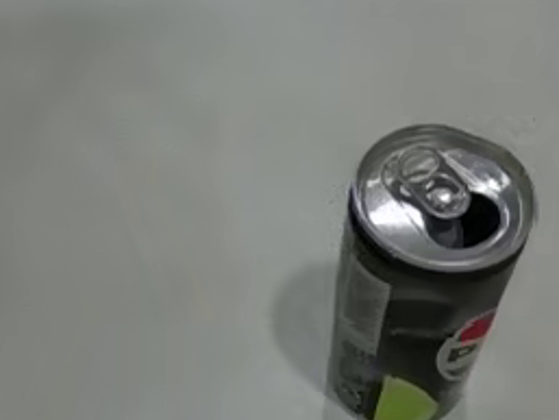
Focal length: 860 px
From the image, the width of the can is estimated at 1.9 inches.
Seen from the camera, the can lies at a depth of 8.9 inches.
